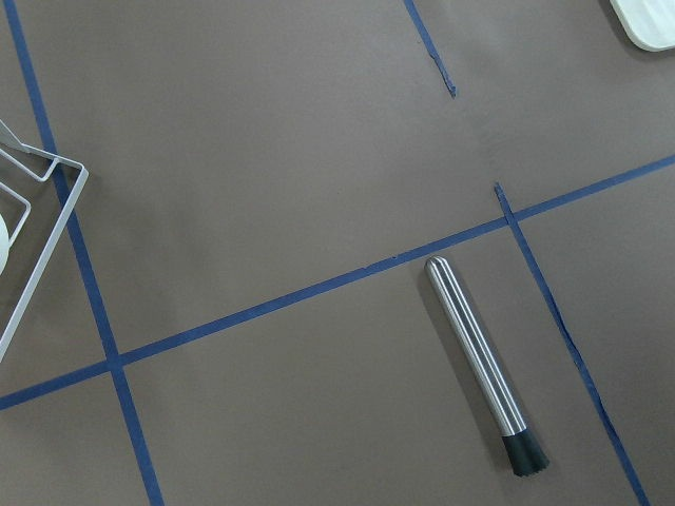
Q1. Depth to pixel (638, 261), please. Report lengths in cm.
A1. About 52.4 cm from the camera.

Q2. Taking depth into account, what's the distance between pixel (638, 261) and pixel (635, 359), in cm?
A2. They're about 10.5 cm apart.

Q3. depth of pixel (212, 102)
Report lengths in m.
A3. Approximately 0.484 m.

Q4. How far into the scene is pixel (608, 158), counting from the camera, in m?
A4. It's roughly 0.551 m from the lens.

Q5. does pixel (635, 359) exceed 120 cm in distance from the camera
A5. no

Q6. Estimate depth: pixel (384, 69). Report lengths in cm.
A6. Its depth is about 52.9 cm.

